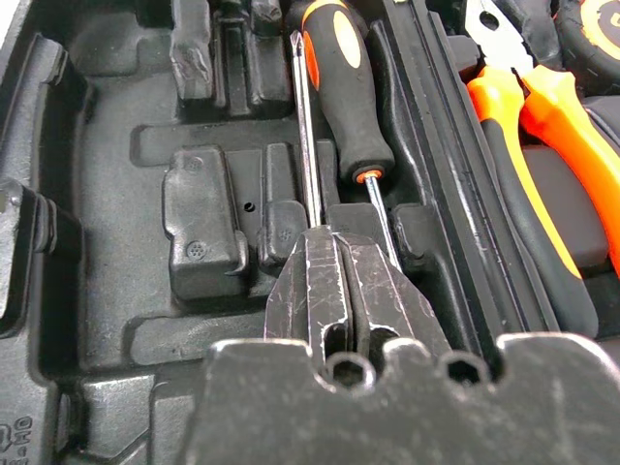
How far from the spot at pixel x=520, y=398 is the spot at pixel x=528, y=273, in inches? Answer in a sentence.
The vector from the spot at pixel x=528, y=273 to the spot at pixel x=520, y=398 has a length of 3 inches.
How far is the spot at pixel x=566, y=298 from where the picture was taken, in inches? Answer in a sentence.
The spot at pixel x=566, y=298 sits 4 inches from the camera.
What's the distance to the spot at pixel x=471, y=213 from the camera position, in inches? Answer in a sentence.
In camera coordinates, the spot at pixel x=471, y=213 has a depth of 5 inches.
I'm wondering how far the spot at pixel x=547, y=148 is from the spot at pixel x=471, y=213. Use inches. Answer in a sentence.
The distance from the spot at pixel x=471, y=213 to the spot at pixel x=547, y=148 is 2 inches.
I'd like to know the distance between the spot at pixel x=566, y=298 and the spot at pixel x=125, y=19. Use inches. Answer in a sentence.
Measured in 3D, the distance from the spot at pixel x=566, y=298 to the spot at pixel x=125, y=19 is 8 inches.
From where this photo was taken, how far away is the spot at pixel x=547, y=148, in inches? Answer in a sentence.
The photo places the spot at pixel x=547, y=148 at a depth of 6 inches.
